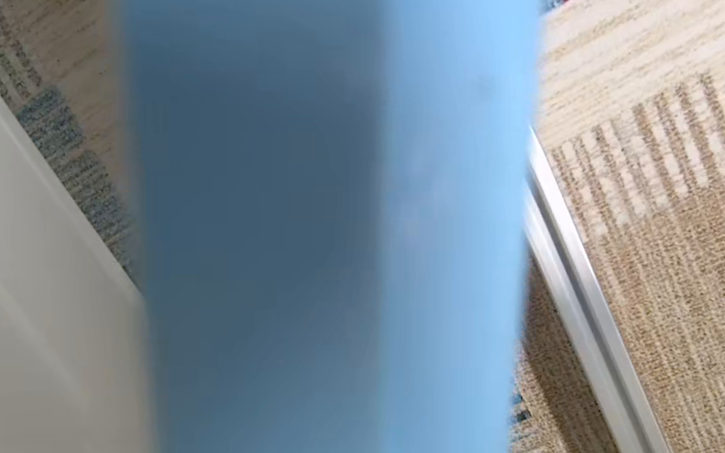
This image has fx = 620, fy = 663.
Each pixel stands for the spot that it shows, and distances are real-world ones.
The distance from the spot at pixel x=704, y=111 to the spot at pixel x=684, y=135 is 0.7 inches.
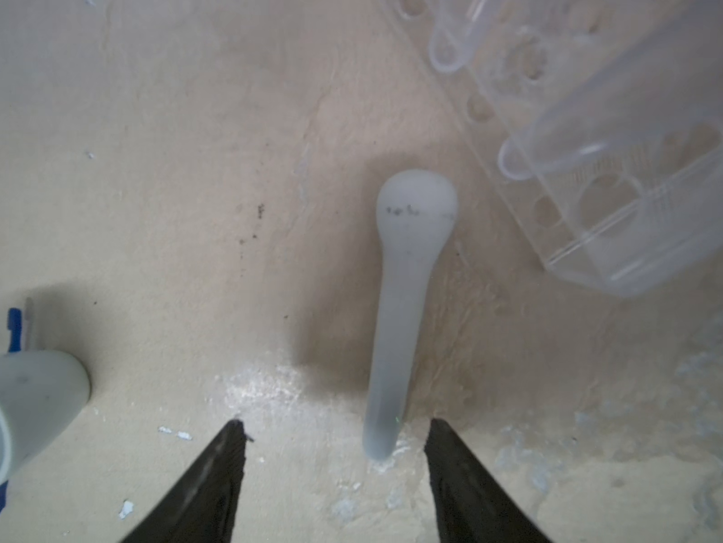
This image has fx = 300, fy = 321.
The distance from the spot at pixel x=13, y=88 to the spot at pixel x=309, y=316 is 5.9 inches.
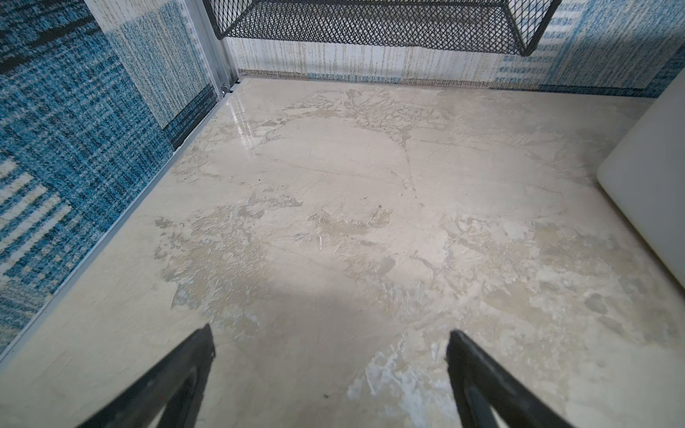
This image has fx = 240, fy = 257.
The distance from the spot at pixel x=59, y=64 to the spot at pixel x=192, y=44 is 7.5 inches.
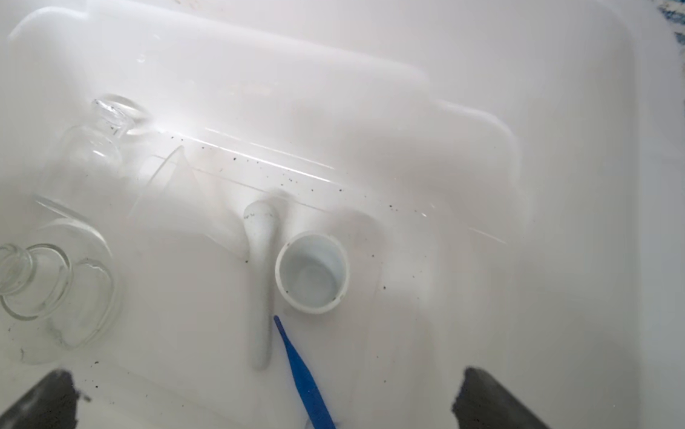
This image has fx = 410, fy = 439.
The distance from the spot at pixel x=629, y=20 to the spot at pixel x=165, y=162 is 10.9 inches.
